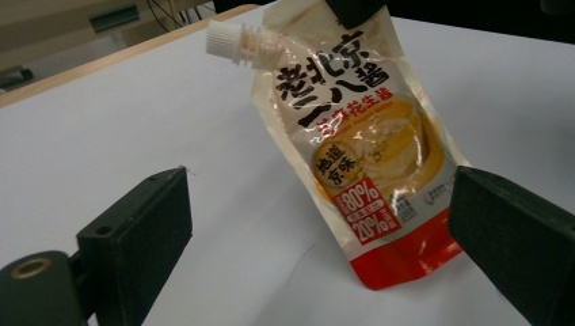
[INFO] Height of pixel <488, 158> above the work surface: 0.0 cm
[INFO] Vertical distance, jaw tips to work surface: 7.4 cm
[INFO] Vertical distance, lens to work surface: 15.8 cm
